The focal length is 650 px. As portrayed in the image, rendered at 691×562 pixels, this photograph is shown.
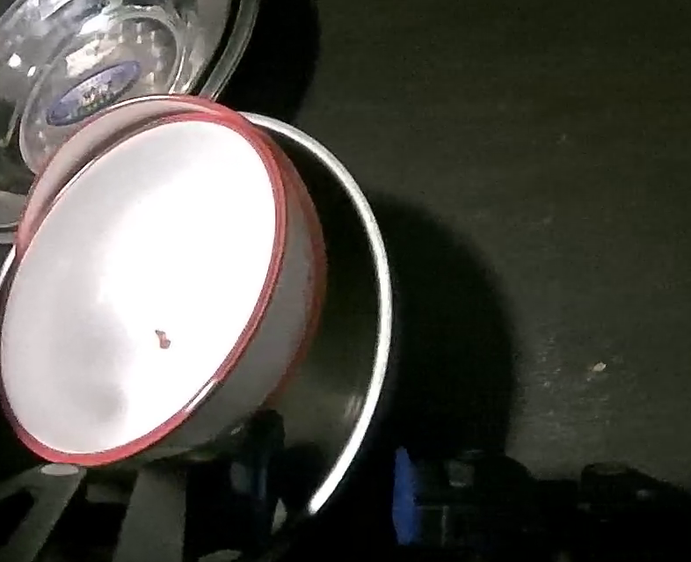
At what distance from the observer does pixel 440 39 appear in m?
0.228

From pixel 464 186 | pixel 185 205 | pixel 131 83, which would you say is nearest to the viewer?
pixel 185 205

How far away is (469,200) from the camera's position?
0.656 ft

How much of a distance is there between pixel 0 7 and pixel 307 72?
10.51 inches

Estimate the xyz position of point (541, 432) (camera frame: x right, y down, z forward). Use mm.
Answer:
(52, 40, 167)

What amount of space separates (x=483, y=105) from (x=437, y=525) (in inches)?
6.10

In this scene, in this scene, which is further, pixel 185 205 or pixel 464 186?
pixel 464 186

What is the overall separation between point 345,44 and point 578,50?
89mm

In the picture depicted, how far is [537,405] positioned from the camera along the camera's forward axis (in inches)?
6.68

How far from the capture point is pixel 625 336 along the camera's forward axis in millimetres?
169

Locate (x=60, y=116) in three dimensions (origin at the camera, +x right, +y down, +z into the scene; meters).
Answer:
(-0.128, -0.074, 0.270)

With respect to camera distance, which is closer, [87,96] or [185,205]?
[185,205]

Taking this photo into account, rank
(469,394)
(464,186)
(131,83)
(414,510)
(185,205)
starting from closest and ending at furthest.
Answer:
(414,510) < (185,205) < (469,394) < (464,186) < (131,83)

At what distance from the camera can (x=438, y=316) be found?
18.9cm

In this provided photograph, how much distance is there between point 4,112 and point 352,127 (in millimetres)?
172

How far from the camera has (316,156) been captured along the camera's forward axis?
147 mm

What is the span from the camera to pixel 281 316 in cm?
12.1

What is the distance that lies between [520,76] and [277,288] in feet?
0.447

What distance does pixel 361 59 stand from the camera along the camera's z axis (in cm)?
23.6

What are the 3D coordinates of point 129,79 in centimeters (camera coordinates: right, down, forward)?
(-9.3, -8.7, 26.3)

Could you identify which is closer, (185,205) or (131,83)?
(185,205)

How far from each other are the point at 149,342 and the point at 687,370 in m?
0.139

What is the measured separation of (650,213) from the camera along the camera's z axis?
0.586 ft
